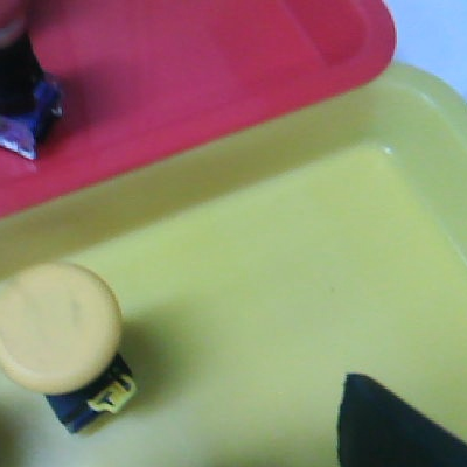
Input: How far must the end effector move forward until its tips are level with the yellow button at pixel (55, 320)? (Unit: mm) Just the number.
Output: 49
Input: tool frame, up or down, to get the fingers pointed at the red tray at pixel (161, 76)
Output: up
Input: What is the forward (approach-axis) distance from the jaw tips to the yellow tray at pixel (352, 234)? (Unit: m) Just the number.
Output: 0.148
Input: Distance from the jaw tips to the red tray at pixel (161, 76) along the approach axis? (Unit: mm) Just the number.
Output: 208
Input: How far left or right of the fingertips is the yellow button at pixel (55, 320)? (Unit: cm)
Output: 3.3 to the left
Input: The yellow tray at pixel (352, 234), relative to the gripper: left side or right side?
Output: right
